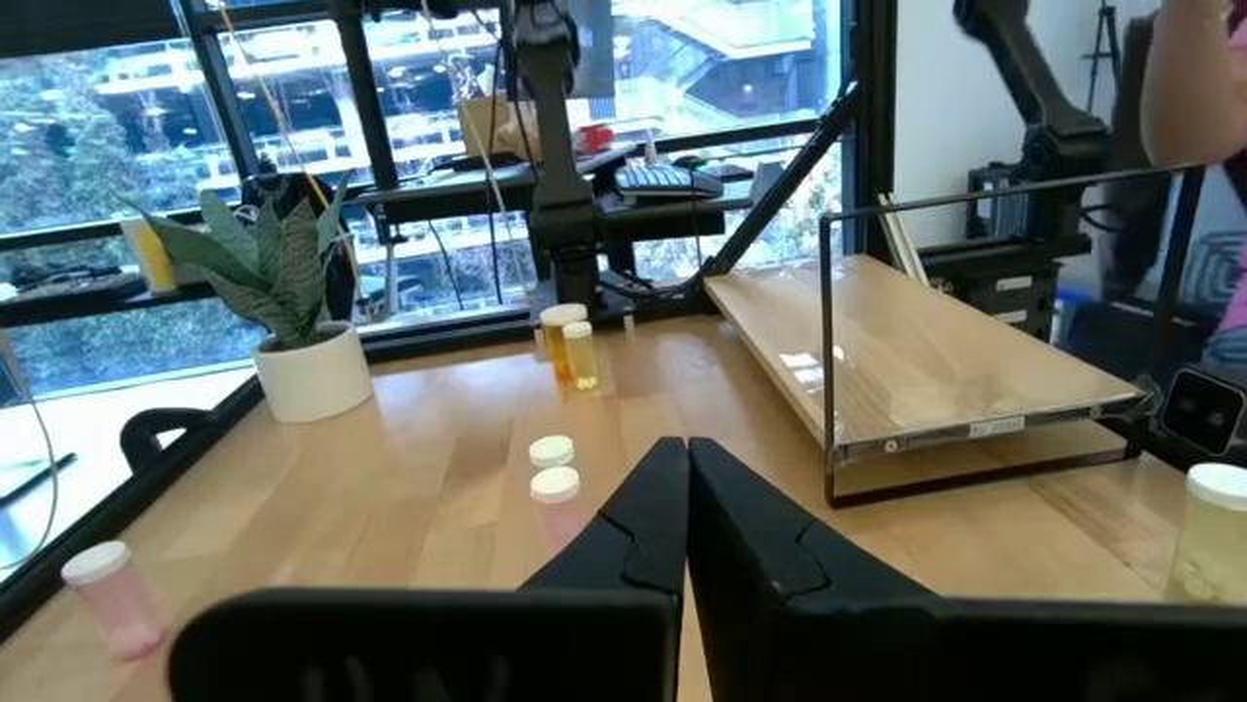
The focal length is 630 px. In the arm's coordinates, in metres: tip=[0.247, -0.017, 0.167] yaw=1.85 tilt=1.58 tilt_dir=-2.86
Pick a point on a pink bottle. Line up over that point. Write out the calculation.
Pink bottle: at (102, 576)
Going straight down, the gripper lands: below the picture
Offset right in the picture ≈ -0.301 m
Offset up in the picture ≈ 0.166 m
Picture right, in the arm's axes = (cos(yaw), sin(yaw)) = (cos(1.85), sin(1.85)) = (-0.276, 0.961)
Picture up, in the arm's axes = (-sin(yaw), cos(yaw)) = (-0.961, -0.276)
Move = offset right × picture right + offset up × picture up = -0.301 × (-0.276, 0.961) + 0.166 × (-0.961, -0.276) = (-0.076, -0.335) m
Target = tip + move = (0.247, -0.017) + (-0.076, -0.335) = (0.171, -0.352) m
Distance to move = √((-0.076)² + (-0.335)²) = 0.344 m
Lined up before the move (within 0.02 m)? 0.344 ≥ 0.02, so no
